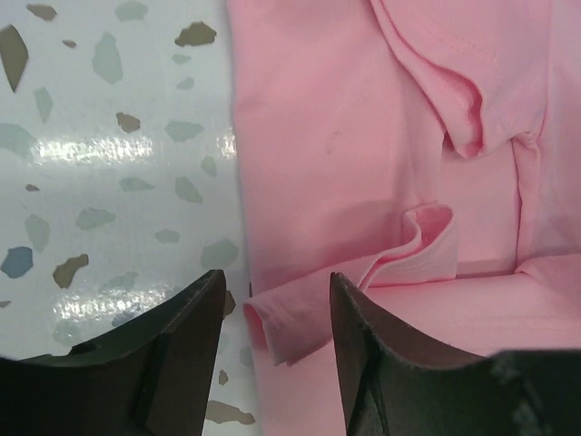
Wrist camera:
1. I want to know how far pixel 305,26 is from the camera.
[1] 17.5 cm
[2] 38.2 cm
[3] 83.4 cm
1
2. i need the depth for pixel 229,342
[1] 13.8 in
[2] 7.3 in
2
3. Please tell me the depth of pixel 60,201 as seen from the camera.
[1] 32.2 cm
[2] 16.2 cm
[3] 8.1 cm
2
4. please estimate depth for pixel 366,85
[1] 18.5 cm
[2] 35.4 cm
1
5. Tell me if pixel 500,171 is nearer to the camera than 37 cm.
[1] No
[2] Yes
2
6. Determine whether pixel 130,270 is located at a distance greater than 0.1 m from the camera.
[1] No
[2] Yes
2
